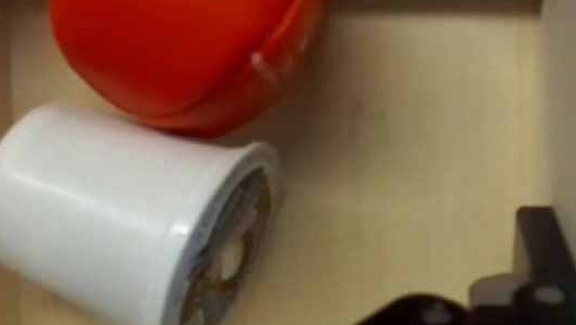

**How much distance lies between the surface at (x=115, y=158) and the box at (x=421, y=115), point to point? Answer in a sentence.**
Between the surface at (x=115, y=158) and the box at (x=421, y=115), the distance is 7.0 centimeters.

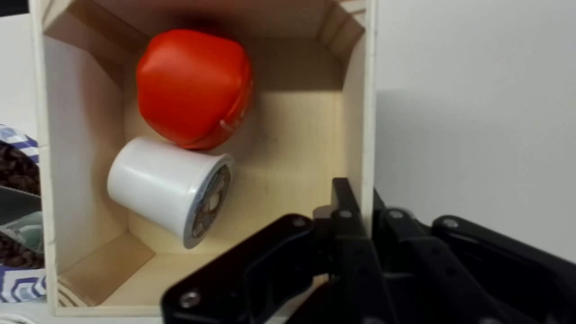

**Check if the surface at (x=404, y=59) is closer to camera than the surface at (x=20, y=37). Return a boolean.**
True

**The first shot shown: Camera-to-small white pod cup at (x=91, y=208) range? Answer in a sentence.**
Relative to the camera, the small white pod cup at (x=91, y=208) sits at a depth of 16.0 centimeters.

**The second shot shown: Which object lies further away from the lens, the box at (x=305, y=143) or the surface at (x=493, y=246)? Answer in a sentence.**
Of the box at (x=305, y=143) and the surface at (x=493, y=246), the one sitting further away is the box at (x=305, y=143).

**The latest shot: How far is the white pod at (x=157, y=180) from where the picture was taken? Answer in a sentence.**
The estimated depth of the white pod at (x=157, y=180) from the camera is 15.5 centimeters.

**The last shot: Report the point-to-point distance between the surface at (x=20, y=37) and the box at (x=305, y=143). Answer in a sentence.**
Measured point to point, the surface at (x=20, y=37) and the box at (x=305, y=143) are 25.7 centimeters apart.

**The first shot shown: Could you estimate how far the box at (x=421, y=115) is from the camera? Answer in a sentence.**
The box at (x=421, y=115) is at a depth of 19.0 centimeters.

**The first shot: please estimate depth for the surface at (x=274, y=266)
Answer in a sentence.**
From where the picture was taken, the surface at (x=274, y=266) is about 20.0 centimeters away.

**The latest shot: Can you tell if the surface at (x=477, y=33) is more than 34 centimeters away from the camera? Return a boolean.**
False

